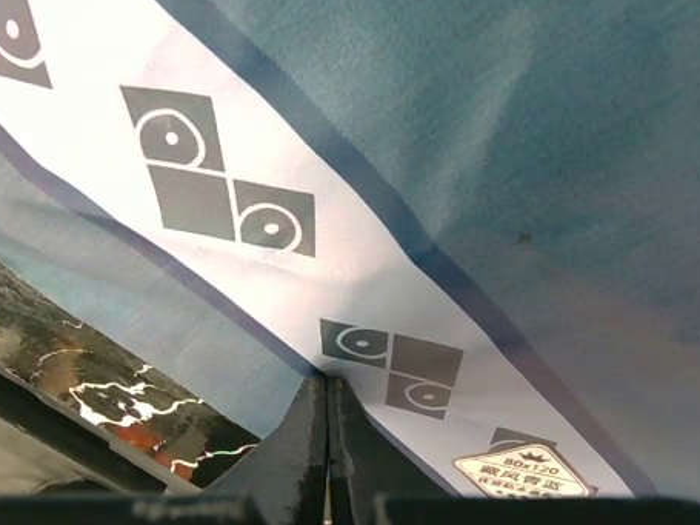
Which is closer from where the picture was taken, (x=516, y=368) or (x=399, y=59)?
(x=399, y=59)

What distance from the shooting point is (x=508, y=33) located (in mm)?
78

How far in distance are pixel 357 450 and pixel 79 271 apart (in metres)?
0.08

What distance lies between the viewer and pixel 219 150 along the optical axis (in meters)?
0.10

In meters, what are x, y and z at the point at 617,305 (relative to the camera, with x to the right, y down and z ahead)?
(0.046, 0.008, 0.105)

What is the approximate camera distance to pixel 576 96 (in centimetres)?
8.2

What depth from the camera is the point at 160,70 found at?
0.10 metres

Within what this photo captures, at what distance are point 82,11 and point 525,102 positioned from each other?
6.6cm

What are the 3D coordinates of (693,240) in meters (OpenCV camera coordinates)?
(0.052, -0.003, 0.092)

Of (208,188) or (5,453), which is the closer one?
(208,188)

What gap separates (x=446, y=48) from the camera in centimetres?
8.1

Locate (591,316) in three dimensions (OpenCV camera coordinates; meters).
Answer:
(0.043, 0.010, 0.109)

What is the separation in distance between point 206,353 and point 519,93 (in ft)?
0.33

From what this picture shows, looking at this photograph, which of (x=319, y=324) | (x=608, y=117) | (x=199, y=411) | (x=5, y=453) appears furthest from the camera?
(x=5, y=453)

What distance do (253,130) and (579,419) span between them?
0.09 m

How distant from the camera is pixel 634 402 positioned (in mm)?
123

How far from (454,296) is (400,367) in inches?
1.11

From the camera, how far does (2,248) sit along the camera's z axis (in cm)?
14.1

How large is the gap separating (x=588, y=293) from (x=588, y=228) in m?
0.01

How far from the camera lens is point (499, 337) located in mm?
120

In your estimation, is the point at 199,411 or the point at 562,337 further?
the point at 199,411

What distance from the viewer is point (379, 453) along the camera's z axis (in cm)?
9.3

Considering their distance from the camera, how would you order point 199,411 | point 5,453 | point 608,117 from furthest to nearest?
point 5,453, point 199,411, point 608,117
